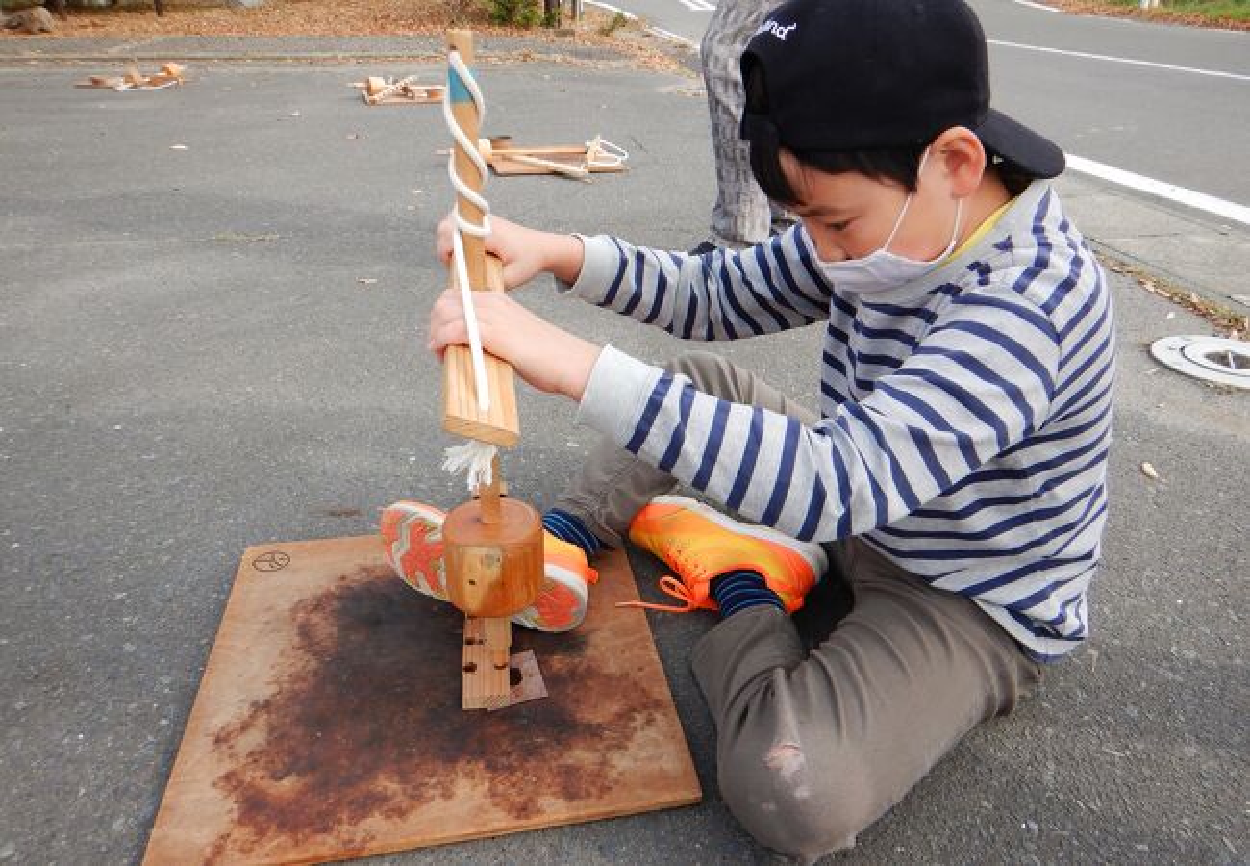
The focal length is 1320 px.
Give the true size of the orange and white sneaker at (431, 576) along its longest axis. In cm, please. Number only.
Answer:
22.9
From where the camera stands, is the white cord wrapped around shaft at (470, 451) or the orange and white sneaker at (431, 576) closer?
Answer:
white cord wrapped around shaft
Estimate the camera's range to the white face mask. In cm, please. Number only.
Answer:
114.5
